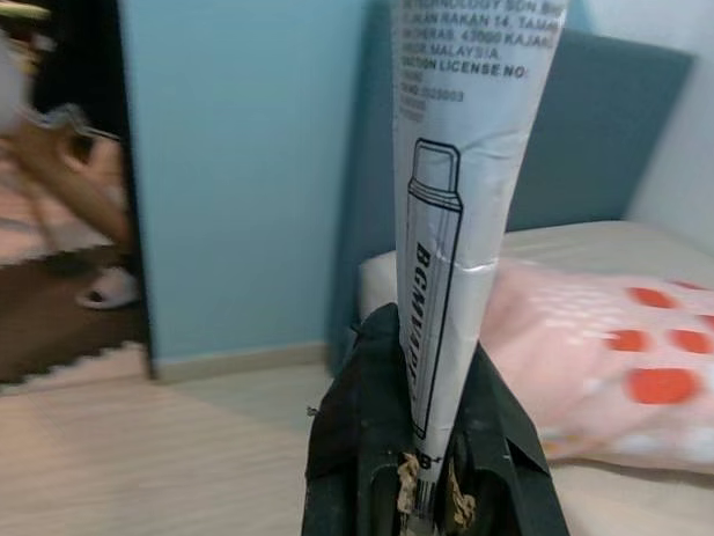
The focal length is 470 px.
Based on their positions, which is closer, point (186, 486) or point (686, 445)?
point (686, 445)

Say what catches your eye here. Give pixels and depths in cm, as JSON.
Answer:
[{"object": "white printed tube", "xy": [472, 188], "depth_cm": 5.7}]

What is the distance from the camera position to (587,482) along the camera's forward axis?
20.64 inches

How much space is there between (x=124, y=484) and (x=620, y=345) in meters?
0.908

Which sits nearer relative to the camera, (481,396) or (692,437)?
(481,396)

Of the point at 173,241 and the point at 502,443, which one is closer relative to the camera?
the point at 502,443

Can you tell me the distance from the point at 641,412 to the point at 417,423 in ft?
1.689

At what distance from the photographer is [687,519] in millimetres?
494

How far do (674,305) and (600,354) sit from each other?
0.522 feet

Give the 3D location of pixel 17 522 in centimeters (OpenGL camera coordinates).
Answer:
(-60.2, -45.2, -84.5)

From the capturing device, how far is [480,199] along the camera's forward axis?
5.8cm

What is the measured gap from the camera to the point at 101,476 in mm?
926

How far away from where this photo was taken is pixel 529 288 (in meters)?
0.621

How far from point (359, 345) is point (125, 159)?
930 millimetres

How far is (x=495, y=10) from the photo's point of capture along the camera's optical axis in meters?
0.052

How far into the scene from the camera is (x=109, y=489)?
907 mm

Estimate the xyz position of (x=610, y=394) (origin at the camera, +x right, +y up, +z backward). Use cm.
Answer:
(26.5, -13.2, -48.9)

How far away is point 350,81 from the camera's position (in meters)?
0.893
